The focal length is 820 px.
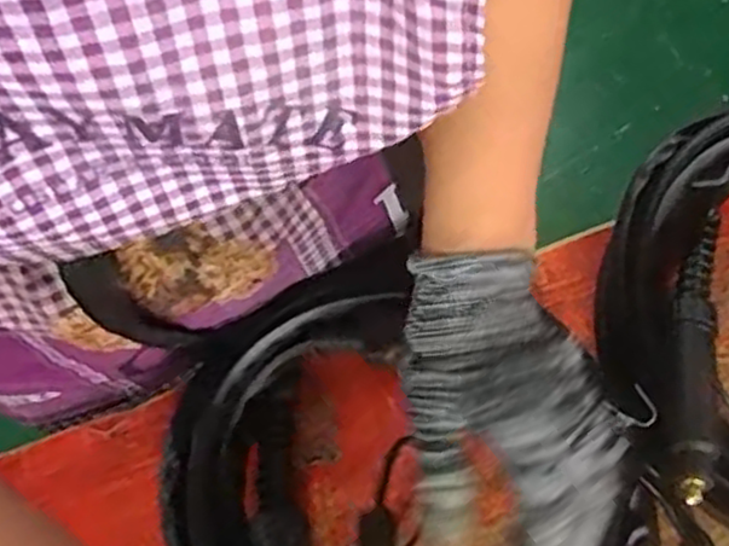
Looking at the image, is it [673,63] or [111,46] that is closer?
[111,46]

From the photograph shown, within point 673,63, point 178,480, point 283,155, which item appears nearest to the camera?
point 283,155

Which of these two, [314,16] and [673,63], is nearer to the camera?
[314,16]

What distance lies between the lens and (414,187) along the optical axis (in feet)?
1.603

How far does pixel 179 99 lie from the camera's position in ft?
0.871

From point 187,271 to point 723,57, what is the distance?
121.1cm

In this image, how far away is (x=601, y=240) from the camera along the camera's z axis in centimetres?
51.8

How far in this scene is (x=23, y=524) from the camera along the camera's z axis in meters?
0.319

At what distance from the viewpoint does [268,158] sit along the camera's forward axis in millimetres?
304

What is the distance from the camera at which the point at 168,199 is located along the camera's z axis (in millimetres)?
324

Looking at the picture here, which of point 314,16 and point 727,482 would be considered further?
point 727,482

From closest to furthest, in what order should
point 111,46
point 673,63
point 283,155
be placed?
point 111,46
point 283,155
point 673,63

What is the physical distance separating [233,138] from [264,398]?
0.834ft

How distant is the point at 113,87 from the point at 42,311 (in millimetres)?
187

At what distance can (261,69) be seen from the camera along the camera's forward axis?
0.265 meters

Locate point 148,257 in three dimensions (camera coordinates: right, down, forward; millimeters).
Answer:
(-96, -6, 411)

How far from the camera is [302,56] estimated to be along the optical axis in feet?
0.873

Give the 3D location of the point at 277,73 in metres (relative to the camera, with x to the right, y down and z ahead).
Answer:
(-0.025, -0.062, 0.268)

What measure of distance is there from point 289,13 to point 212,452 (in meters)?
0.307

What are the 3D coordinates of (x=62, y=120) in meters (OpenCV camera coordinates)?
(-0.087, -0.045, 0.272)

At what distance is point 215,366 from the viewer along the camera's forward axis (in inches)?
20.45

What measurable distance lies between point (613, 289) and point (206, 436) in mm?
249

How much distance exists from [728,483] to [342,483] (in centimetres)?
22.8
